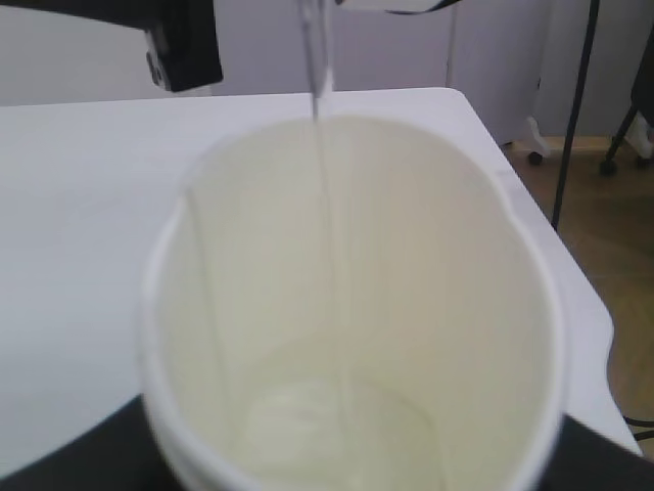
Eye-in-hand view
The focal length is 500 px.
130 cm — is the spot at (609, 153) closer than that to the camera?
No
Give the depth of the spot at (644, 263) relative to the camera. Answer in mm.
1383 mm
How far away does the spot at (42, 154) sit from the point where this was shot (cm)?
48.2 cm
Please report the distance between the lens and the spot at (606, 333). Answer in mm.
263 mm
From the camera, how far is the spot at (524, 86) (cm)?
173.0 cm
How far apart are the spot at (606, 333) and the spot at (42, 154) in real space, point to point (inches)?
19.1 in
